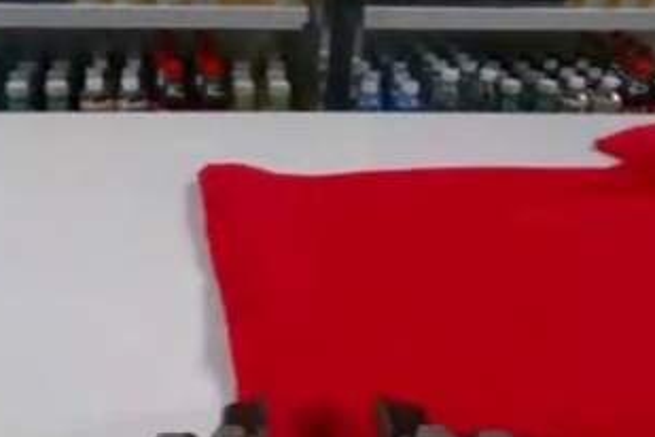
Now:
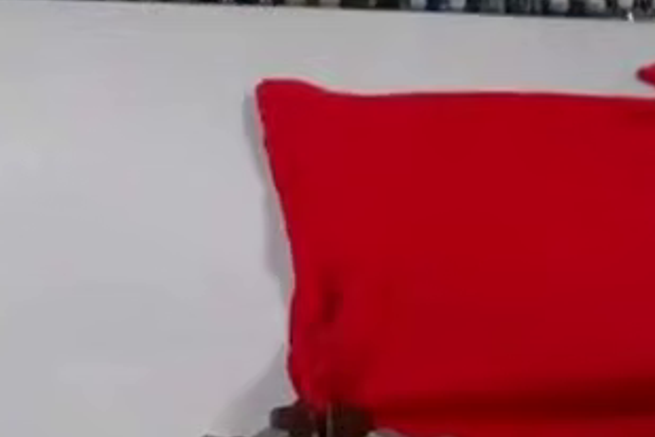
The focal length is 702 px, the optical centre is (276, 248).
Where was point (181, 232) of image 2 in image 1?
[64, 420]
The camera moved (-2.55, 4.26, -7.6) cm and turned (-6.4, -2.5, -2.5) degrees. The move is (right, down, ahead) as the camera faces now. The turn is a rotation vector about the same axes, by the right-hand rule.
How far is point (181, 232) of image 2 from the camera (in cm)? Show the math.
Same point in image 1: (64, 420)
Lens distortion: small
Without the rotation = (64, 420) rotated by (6.4, 2.5, 2.5) degrees = (96, 329)
Shift in y = 329 - 232 = 97 px
Pixels from centre = 329 - 248 = 81 px
Depth = (focal length · move down - pixels from centre · move ahead) / shift = (702 · 4.26 - 81 · (-7.6)) / 97 = (2990.52 - (-615.6)) / 97 = 3606.12 / 97 = 37.2 cm
